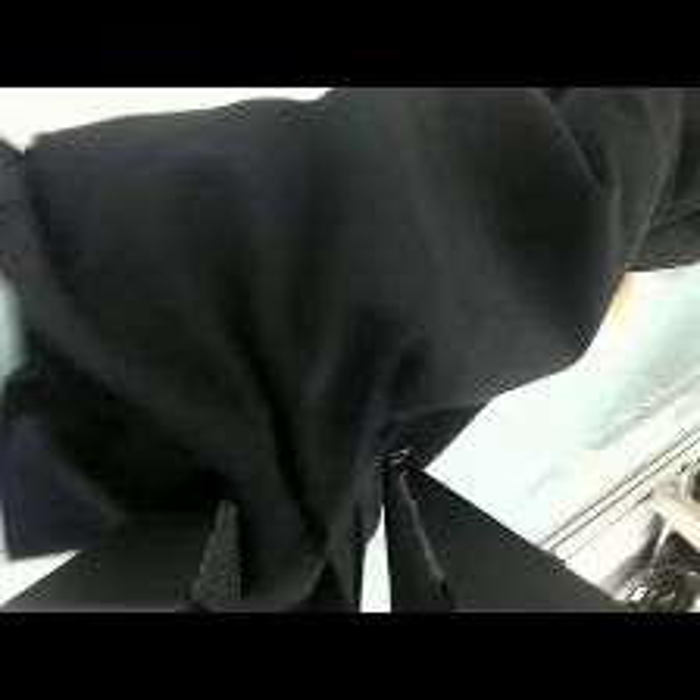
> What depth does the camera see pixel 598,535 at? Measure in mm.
573 millimetres.
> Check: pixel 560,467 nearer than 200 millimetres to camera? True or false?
False.
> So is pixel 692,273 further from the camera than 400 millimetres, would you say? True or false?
True.
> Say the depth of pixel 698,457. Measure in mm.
625 millimetres.
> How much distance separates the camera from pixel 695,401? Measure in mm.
581 millimetres.
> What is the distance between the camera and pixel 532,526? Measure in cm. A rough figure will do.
49 centimetres.
